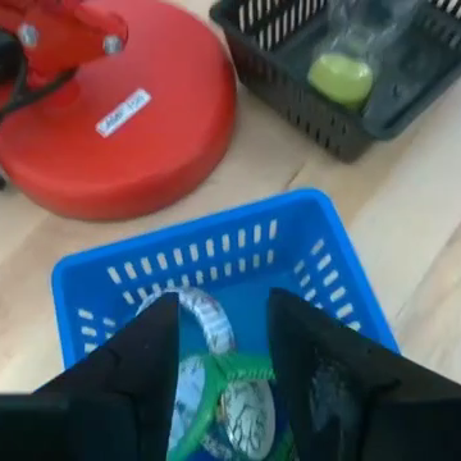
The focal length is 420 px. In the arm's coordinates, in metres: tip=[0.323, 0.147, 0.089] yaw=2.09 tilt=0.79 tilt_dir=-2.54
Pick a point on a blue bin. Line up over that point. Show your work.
Blue bin: pixel (290, 250)
Where the gripper would land: (229, 348)
Offset right in the picture ≈ 0.030 m
Offset up in the picture ≈ 0.046 m
Picture right, in the arm's axes = (cos(yaw), sin(yaw)) = (cos(2.09), sin(2.09)) = (-0.496, 0.868)
Picture up, in the arm's axes = (-sin(yaw), cos(yaw)) = (-0.868, -0.496)
Move = offset right × picture right + offset up × picture up = 0.030 × (-0.496, 0.868) + 0.046 × (-0.868, -0.496) = (-0.055, 0.003) m
Target = tip + move = (0.323, 0.147) + (-0.055, 0.003) = (0.268, 0.150) m
Distance to move = √((-0.055)² + 0.003²) = 0.055 m
Lined up before moving (within 0.02 m)? 0.055 ≥ 0.02, so no
